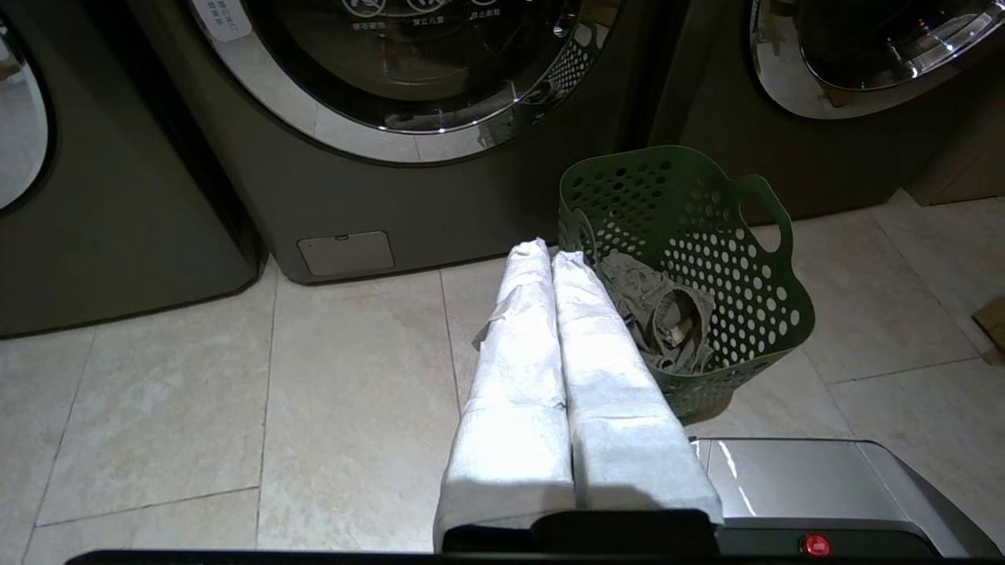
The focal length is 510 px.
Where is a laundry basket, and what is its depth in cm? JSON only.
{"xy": [731, 314], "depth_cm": 83.7}
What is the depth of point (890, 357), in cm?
96.9
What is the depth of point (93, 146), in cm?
70.5
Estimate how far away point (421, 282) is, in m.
1.053
